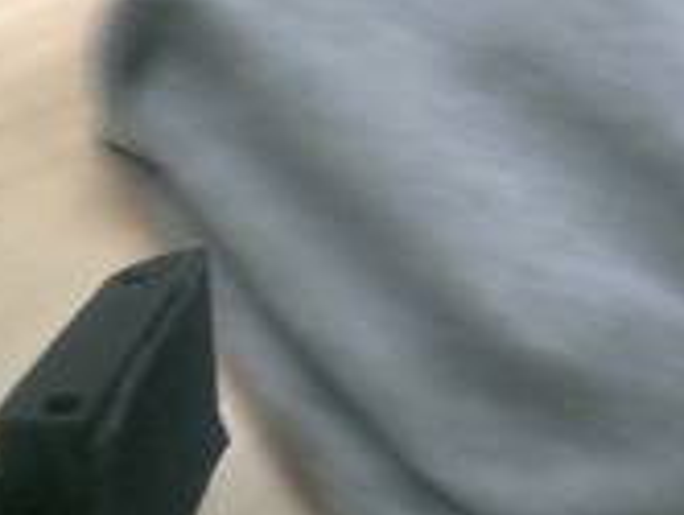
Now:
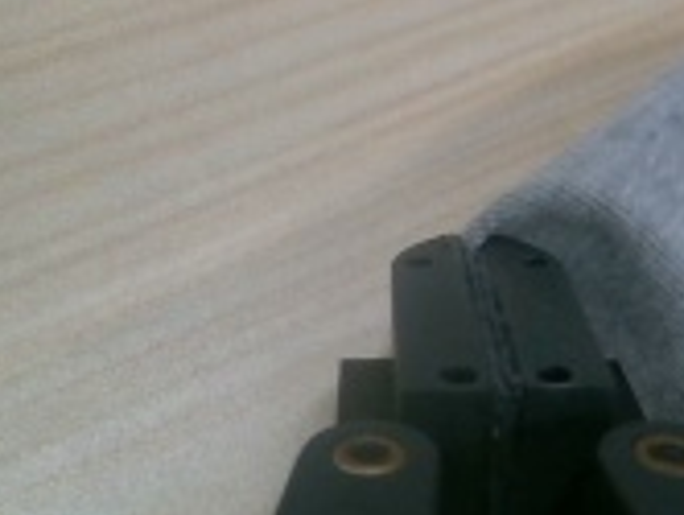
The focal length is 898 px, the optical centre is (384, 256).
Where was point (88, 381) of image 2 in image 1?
out of view
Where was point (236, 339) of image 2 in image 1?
out of view
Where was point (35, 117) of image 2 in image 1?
out of view
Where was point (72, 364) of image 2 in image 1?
out of view
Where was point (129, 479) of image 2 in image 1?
out of view
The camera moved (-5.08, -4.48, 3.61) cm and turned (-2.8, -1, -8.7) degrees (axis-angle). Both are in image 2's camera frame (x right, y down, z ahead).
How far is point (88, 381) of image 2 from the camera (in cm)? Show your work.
In image 1: out of view, so can't triangulate
Estimated depth ≈ 10.8 cm
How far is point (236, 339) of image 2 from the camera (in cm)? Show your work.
In image 1: out of view, so can't triangulate
Estimated depth ≈ 11.6 cm
